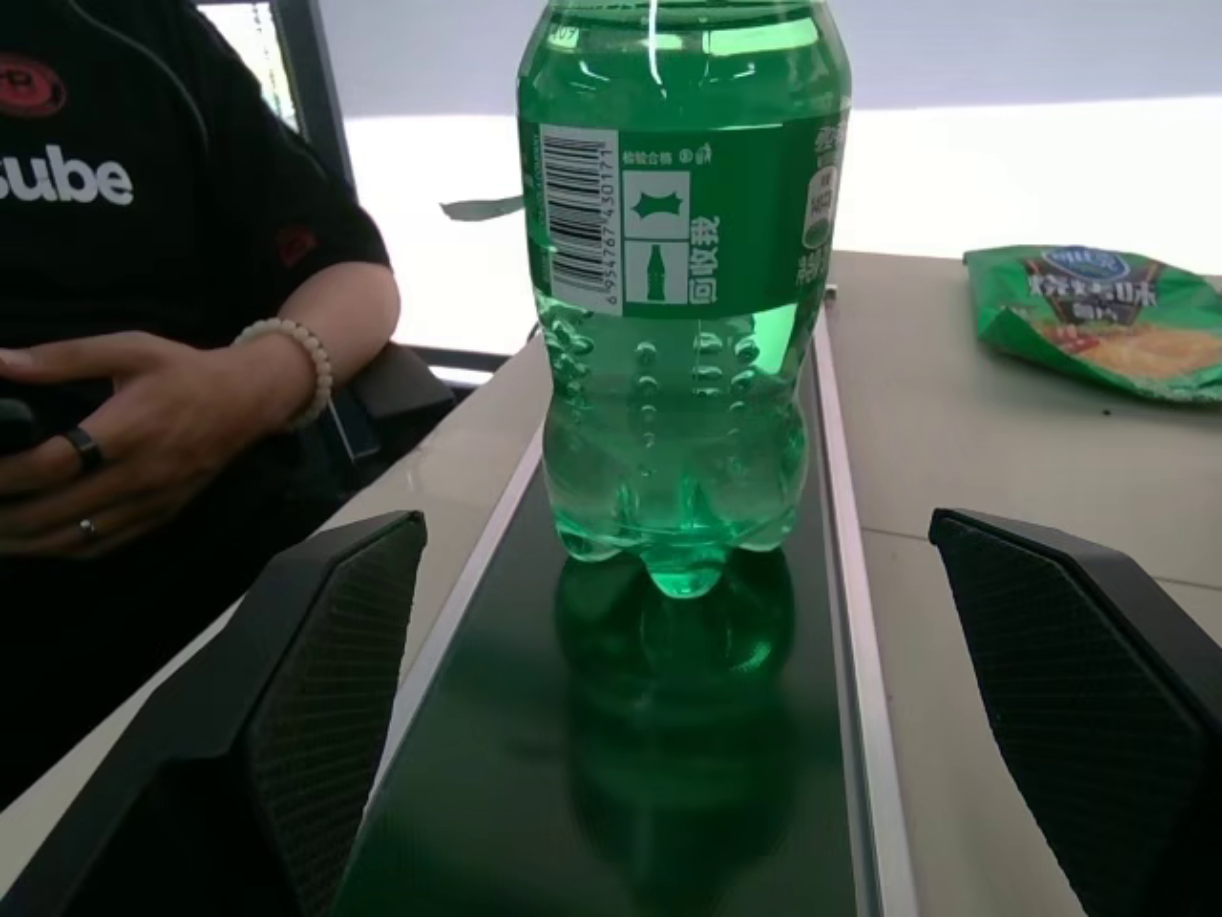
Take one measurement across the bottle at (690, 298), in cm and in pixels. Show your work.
Real span ≈ 5.6 cm
Endpoints: (537, 298), (821, 298)
Apparent span = 821 − 537 = 284 px
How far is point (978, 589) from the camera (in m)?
0.090
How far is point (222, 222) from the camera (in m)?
0.595
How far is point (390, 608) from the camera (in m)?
0.089
